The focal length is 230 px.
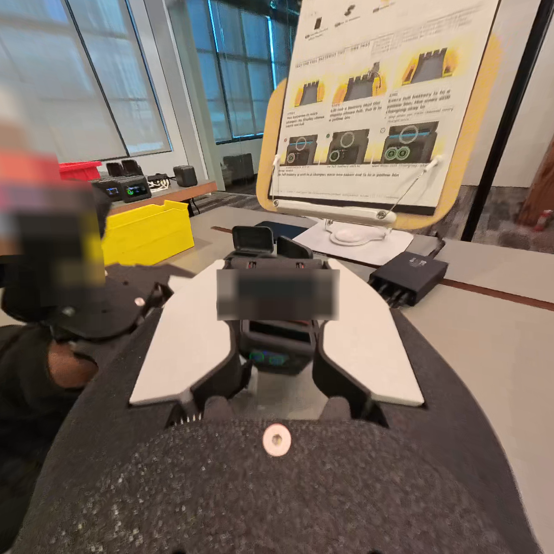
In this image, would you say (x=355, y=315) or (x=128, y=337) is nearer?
(x=355, y=315)

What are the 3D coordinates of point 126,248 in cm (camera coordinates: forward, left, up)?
(45.7, 29.5, 5.6)

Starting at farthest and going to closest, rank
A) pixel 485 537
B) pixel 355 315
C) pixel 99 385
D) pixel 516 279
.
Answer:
pixel 516 279
pixel 355 315
pixel 99 385
pixel 485 537

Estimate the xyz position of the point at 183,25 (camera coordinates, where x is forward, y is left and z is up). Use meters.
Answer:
(3.215, 1.299, 3.483)

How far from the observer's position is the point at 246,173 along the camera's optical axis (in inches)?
184.76

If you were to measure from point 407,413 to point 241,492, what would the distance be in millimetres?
42

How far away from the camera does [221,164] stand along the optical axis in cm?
447.7

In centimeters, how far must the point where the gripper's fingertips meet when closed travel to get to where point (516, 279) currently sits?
40.5

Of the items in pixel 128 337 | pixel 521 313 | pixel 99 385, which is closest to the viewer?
pixel 99 385

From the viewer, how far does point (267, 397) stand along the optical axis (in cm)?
23.1

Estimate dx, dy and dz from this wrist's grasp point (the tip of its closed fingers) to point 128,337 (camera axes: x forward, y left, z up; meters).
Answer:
(0.023, 0.107, -0.052)

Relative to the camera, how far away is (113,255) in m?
0.444

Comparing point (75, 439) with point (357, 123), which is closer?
point (75, 439)

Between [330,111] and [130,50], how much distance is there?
4499 mm

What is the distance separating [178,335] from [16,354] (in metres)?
0.191

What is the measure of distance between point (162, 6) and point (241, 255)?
449.6 centimetres

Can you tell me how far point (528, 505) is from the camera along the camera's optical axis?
151mm

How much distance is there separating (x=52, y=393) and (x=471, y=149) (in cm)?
48.4

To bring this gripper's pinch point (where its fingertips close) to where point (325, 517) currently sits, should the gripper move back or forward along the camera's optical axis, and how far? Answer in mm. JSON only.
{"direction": "back", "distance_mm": 104}

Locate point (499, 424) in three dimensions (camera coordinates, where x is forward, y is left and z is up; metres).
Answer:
(0.191, -0.182, -0.121)

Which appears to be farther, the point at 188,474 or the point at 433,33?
the point at 433,33

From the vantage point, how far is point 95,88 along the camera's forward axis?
301.9 cm

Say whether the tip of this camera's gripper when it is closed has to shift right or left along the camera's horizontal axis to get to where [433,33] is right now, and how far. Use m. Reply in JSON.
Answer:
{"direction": "right", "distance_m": 0.196}

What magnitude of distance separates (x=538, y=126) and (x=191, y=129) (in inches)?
174.68

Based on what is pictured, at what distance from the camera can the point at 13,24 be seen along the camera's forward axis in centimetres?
242.4

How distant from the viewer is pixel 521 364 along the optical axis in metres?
0.232

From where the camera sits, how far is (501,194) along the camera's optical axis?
264.8 centimetres
